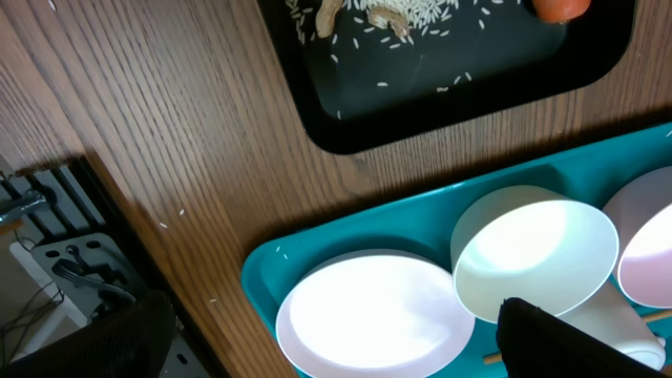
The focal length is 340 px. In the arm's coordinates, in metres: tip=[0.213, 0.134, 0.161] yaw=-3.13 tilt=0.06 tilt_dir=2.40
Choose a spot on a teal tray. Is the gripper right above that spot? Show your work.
Teal tray: at (410, 225)
Where the gripper would land: (327, 136)
Error right in the image: about 0.070 m
Error up in the image: about -0.088 m
Image right, in the arm's axes = (cos(yaw), sin(yaw)) = (cos(-3.13), sin(-3.13)) = (-1.000, -0.012)
Image up, in the arm's axes = (-sin(yaw), cos(yaw)) = (0.012, -1.000)
Move = error right * image right + error up * image up = 0.070 * (-1.000, -0.012) + (-0.088) * (0.012, -1.000) = (-0.071, 0.087) m
New position = tip + move = (0.213, 0.134) + (-0.071, 0.087) = (0.142, 0.221) m
Distance to move = sqrt((-0.071)^2 + 0.087^2) = 0.112 m
Lined up (within 0.02 m)? 0.112 >= 0.02, so no
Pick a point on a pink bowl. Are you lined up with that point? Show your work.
Pink bowl: at (637, 209)
Where the gripper would land: (327, 136)
Error right in the image: about 0.223 m
Error up in the image: about -0.052 m
Image right, in the arm's axes = (cos(yaw), sin(yaw)) = (cos(-3.13), sin(-3.13)) = (-1.000, -0.012)
Image up, in the arm's axes = (-sin(yaw), cos(yaw)) = (0.012, -1.000)
Move = error right * image right + error up * image up = 0.223 * (-1.000, -0.012) + (-0.052) * (0.012, -1.000) = (-0.224, 0.049) m
New position = tip + move = (0.213, 0.134) + (-0.224, 0.049) = (-0.011, 0.183) m
Distance to move = sqrt((-0.224)^2 + 0.049^2) = 0.229 m
Lined up (within 0.02 m)? 0.229 >= 0.02, so no
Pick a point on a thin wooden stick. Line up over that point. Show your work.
Thin wooden stick: at (654, 316)
Where the gripper would land: (327, 136)
Error right in the image: about 0.327 m
Error up in the image: about -0.195 m
Image right, in the arm's axes = (cos(yaw), sin(yaw)) = (cos(-3.13), sin(-3.13)) = (-1.000, -0.012)
Image up, in the arm's axes = (-sin(yaw), cos(yaw)) = (0.012, -1.000)
Move = error right * image right + error up * image up = 0.327 * (-1.000, -0.012) + (-0.195) * (0.012, -1.000) = (-0.329, 0.191) m
New position = tip + move = (0.213, 0.134) + (-0.329, 0.191) = (-0.116, 0.325) m
Distance to move = sqrt((-0.329)^2 + 0.191^2) = 0.380 m
Lined up before the move (within 0.02 m)? 0.380 >= 0.02, so no
